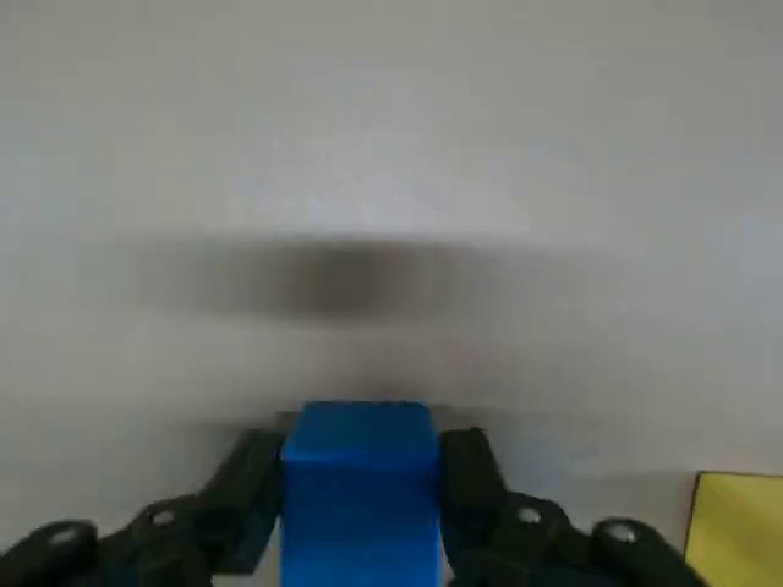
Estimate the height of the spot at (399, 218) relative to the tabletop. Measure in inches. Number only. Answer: 0.0
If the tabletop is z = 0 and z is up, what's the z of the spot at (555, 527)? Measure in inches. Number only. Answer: 3.7
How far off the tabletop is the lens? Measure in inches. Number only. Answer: 7.1
